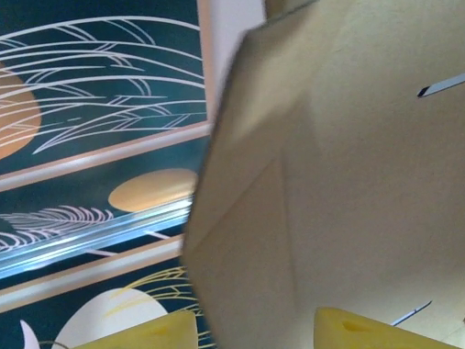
For alignment with the doubled cardboard at [361, 196], the direction of travel is right.
Depth-wise, along the approach, the doubled cardboard at [361, 196] lies in front of the fingers by six centimetres.
